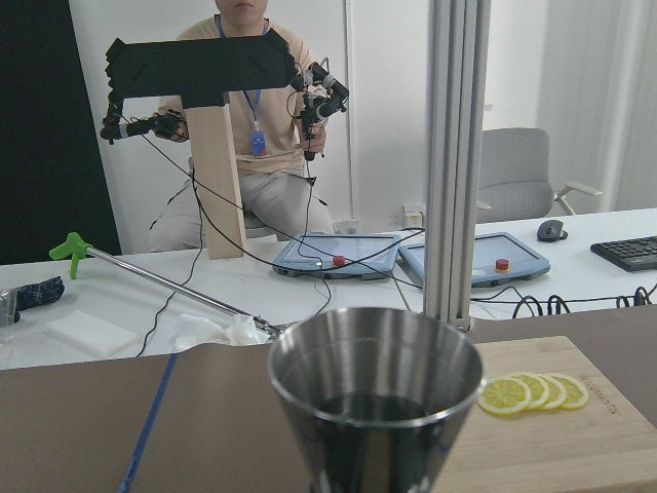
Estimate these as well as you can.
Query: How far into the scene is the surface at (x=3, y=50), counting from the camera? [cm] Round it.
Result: Estimated at 207 centimetres.
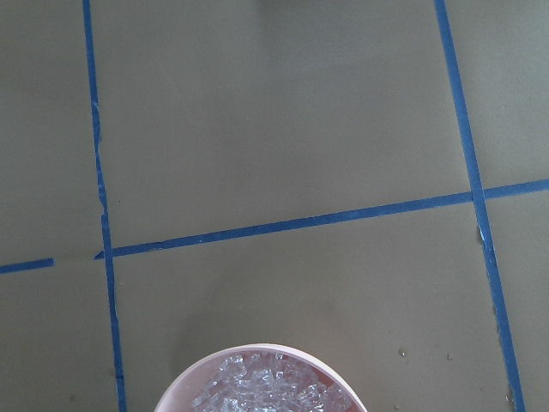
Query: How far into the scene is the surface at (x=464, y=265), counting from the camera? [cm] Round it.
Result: Estimated at 39 centimetres.
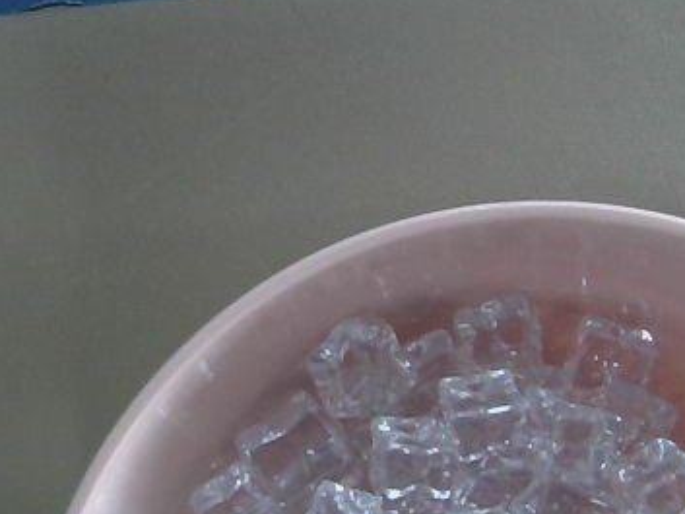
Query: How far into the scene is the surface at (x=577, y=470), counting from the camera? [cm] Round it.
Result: Estimated at 23 centimetres.
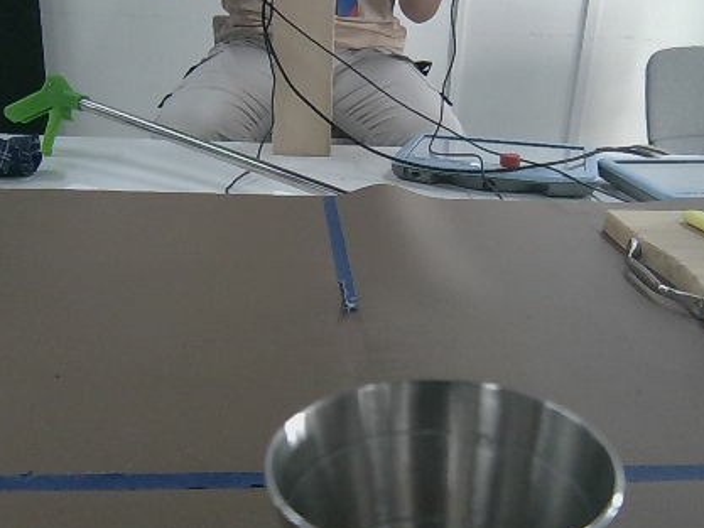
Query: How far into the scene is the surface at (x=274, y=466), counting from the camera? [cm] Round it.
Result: Estimated at 20 centimetres.
